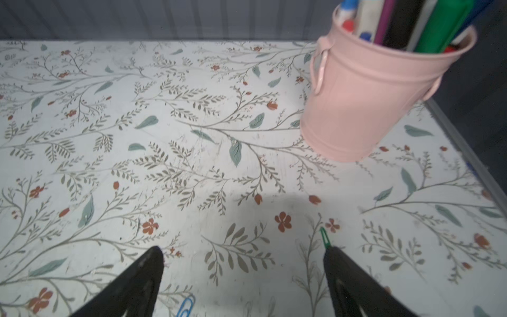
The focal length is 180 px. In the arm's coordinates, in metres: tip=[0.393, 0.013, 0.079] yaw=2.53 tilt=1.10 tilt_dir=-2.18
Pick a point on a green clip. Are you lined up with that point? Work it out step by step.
Green clip: pixel (323, 230)
Spot straight below the gripper: (246, 271)
Gap right in the picture ≈ 0.071 m
Gap up in the picture ≈ 0.031 m
Picture right, in the arm's axes = (cos(yaw), sin(yaw)) = (cos(2.53), sin(2.53)) = (-0.819, 0.574)
Picture up, in the arm's axes = (-sin(yaw), cos(yaw)) = (-0.574, -0.819)
Move = gap right · picture right + gap up · picture up = 0.071 · (-0.819, 0.574) + 0.031 · (-0.574, -0.819) = (-0.076, 0.015) m
New position = tip + move = (0.393, 0.013) + (-0.076, 0.015) = (0.317, 0.028) m
Distance to move = √((-0.076)² + 0.015²) = 0.077 m
Lined up (within 0.02 m)? 0.077 ≥ 0.02, so no
